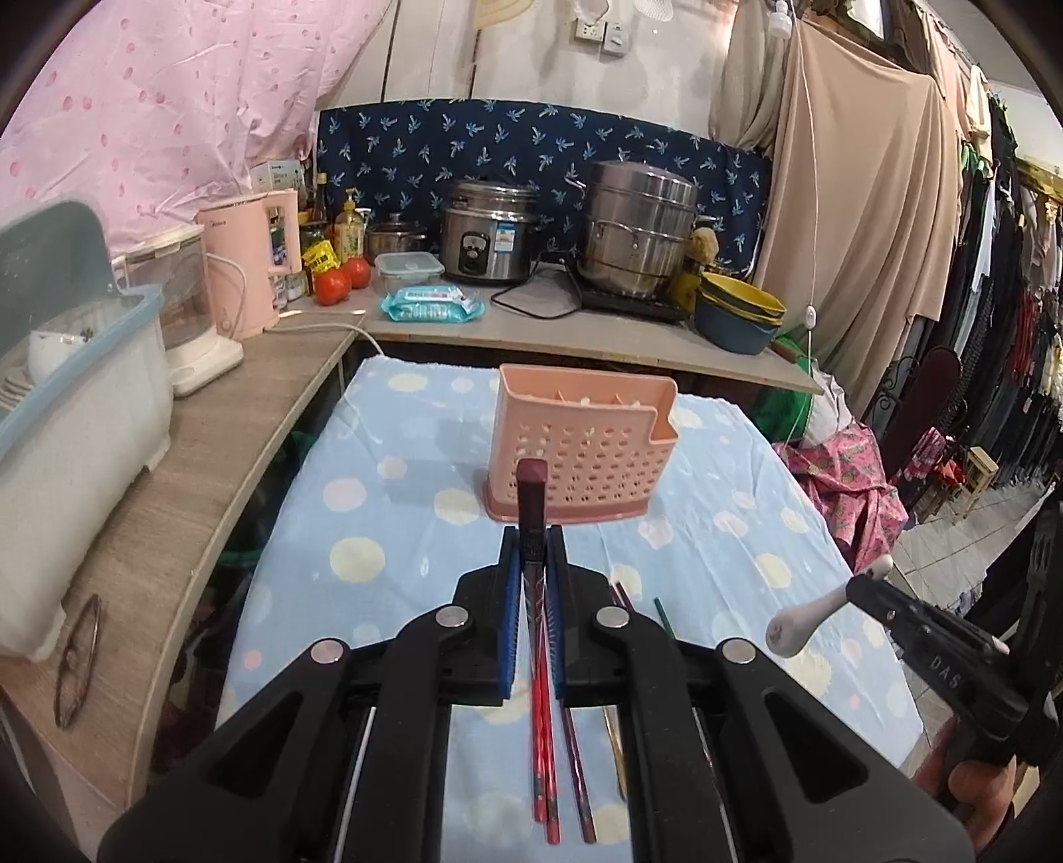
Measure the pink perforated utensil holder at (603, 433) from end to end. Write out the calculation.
True size: about 15.8 cm
Endpoints: (576, 522), (588, 370)
Apparent size = sqrt((588 - 576)^2 + (522 - 370)^2) = 152 px
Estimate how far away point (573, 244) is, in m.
1.219
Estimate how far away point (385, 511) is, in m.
0.387
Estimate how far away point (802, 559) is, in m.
0.415
